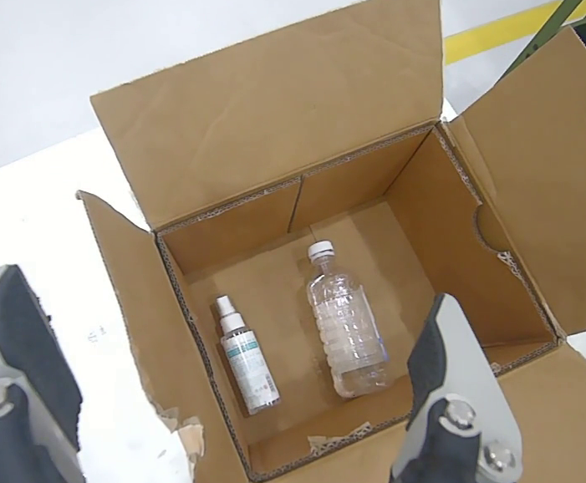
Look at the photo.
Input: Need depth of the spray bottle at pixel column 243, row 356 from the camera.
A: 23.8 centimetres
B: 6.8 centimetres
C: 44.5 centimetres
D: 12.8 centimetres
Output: C
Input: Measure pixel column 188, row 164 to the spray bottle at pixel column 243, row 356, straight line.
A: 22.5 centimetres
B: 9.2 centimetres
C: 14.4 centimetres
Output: A
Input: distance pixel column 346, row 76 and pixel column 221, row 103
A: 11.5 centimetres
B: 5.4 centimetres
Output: A
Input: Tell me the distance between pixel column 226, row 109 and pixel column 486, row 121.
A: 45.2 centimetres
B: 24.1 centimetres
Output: B
